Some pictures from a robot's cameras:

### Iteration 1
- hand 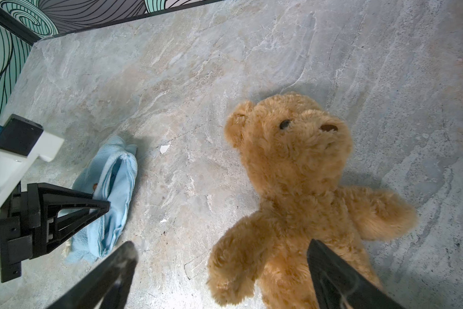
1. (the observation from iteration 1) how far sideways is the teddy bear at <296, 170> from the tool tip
69 mm right

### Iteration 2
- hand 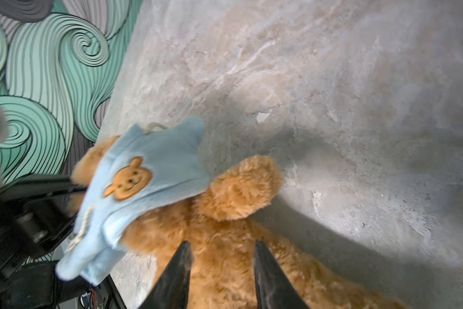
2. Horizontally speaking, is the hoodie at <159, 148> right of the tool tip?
no

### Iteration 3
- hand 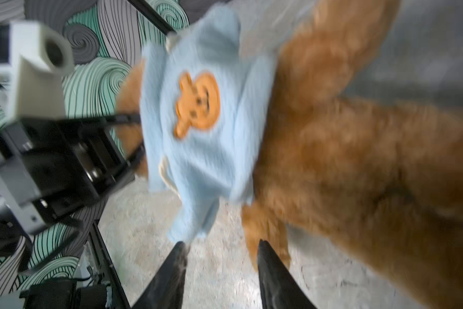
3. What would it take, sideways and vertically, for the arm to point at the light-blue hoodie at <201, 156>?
11 mm left, then 34 mm up

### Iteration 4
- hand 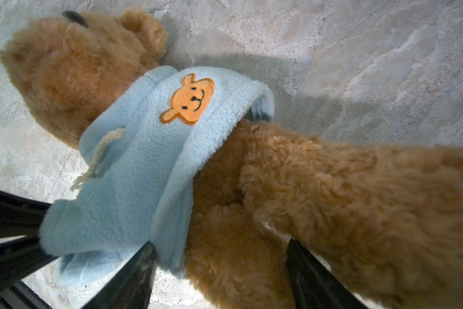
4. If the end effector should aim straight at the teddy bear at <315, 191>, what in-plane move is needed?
45 mm right, then 35 mm up

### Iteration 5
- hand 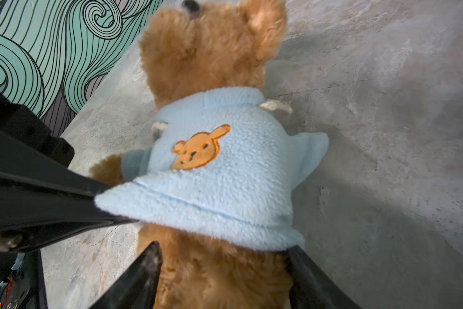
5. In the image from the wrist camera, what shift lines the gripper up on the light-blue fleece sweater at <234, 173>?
7 mm right, then 42 mm up
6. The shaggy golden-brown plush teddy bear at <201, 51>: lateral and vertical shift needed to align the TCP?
12 mm left, then 90 mm up
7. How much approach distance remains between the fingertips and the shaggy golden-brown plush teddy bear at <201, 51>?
approximately 85 mm
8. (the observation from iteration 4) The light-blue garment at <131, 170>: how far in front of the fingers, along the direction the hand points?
approximately 24 mm

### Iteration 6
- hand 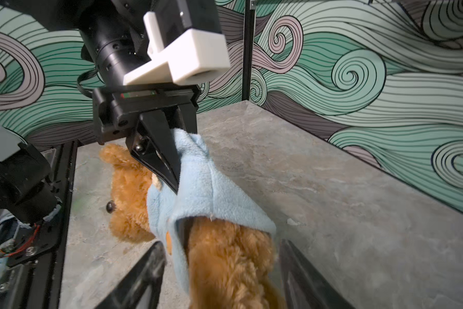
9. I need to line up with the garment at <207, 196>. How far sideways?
8 mm left
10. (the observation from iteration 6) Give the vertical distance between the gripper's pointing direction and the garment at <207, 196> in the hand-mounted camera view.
3 mm up
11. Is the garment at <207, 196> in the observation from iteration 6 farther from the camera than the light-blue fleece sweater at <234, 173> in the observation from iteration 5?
yes
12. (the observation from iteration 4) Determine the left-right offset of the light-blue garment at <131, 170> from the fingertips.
50 mm left
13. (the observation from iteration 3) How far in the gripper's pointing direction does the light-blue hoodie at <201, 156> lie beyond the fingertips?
approximately 37 mm
